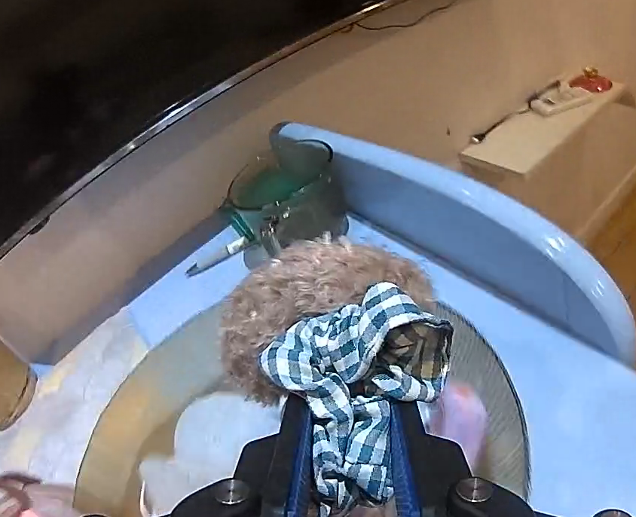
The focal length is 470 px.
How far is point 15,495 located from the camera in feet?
0.719

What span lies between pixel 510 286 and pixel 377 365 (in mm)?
234

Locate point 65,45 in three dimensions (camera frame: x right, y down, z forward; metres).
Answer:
(-0.220, -0.186, 0.329)

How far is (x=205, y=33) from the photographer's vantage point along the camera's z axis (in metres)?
0.394

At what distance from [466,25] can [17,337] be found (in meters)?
0.805

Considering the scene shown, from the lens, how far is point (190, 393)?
315 millimetres

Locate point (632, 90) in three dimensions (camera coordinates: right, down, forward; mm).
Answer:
(929, -520, 1095)

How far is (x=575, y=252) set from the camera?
257mm

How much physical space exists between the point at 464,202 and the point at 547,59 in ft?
2.414

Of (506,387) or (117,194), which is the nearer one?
(506,387)

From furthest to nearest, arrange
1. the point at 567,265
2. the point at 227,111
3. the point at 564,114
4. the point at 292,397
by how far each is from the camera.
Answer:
1. the point at 564,114
2. the point at 227,111
3. the point at 567,265
4. the point at 292,397

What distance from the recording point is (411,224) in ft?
1.274

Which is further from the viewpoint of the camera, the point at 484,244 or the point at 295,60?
the point at 295,60

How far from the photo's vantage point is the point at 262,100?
555 millimetres

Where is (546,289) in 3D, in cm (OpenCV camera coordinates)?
(15.0, 1.9, 28.0)

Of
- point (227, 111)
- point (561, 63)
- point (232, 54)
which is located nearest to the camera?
point (232, 54)

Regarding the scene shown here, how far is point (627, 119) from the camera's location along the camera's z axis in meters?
1.131

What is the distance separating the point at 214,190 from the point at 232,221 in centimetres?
5.8

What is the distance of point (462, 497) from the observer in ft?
0.228

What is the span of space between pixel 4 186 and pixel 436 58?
0.618 metres

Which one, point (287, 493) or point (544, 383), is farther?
point (544, 383)

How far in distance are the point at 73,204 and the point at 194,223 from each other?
0.518 feet

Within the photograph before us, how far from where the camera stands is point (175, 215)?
0.556 metres
